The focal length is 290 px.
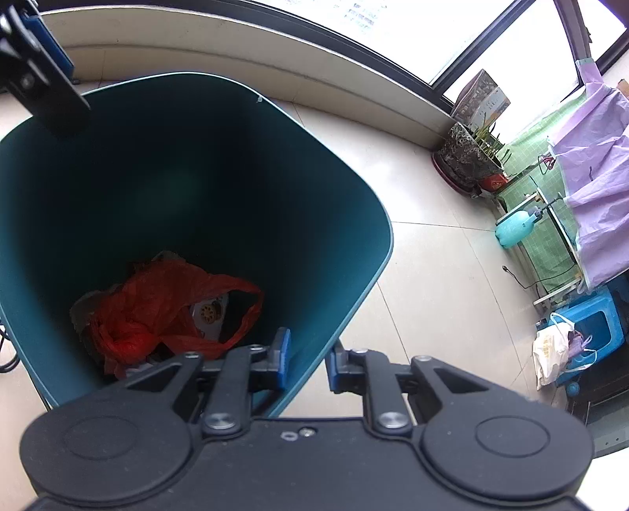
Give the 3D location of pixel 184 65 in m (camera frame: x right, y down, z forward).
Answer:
(-0.319, -0.506, 0.543)

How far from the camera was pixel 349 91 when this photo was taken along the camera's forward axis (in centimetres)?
80.4

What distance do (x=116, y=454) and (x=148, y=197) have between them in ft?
0.732

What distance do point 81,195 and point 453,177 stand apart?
1251 mm

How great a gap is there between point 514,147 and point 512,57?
55.2 cm

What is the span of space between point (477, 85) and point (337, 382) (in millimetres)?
1380

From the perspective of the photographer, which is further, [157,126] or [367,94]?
[367,94]

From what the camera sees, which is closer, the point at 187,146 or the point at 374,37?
the point at 187,146

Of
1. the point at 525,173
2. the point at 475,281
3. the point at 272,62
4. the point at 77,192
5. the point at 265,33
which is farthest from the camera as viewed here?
the point at 525,173

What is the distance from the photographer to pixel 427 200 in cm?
88.0

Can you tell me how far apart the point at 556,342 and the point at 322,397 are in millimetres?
919

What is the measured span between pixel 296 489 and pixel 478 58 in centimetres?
133.9

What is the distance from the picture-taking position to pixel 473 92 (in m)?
0.967

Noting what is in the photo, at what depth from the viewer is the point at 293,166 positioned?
0.604 ft

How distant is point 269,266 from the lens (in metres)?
0.243

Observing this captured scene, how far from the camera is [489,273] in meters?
0.886

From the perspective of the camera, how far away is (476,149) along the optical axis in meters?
0.943

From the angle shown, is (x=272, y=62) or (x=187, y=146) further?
(x=272, y=62)

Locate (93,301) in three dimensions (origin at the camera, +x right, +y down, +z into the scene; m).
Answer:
(-0.203, 0.031, 0.213)

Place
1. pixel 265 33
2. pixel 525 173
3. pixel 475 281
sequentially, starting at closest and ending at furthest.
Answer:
pixel 265 33 → pixel 475 281 → pixel 525 173

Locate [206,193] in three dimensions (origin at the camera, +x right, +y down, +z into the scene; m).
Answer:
(-0.090, -0.063, 0.231)

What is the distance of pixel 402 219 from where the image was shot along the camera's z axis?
737mm

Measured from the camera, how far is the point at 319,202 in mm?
188
